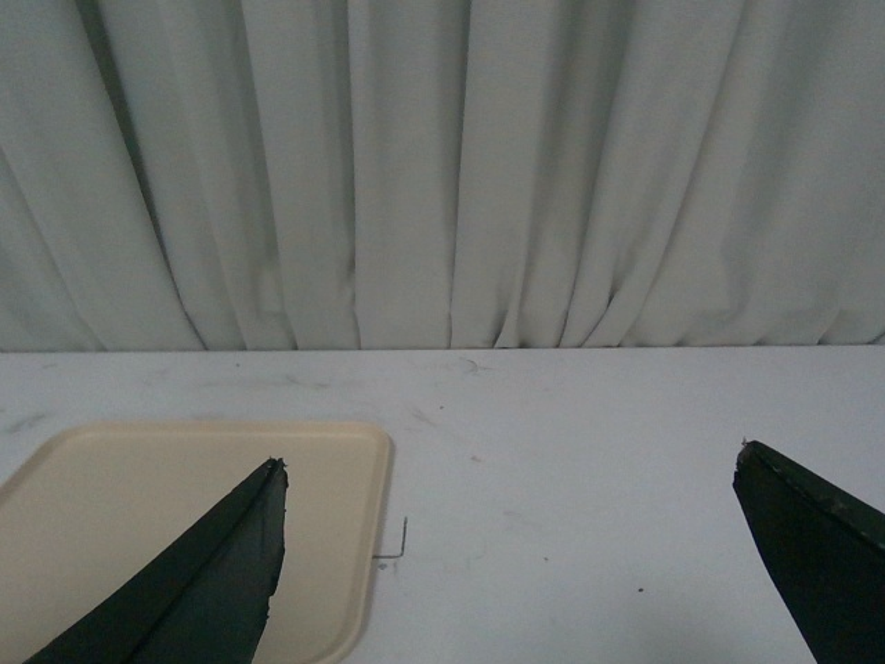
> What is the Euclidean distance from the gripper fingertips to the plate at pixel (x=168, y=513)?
414 millimeters
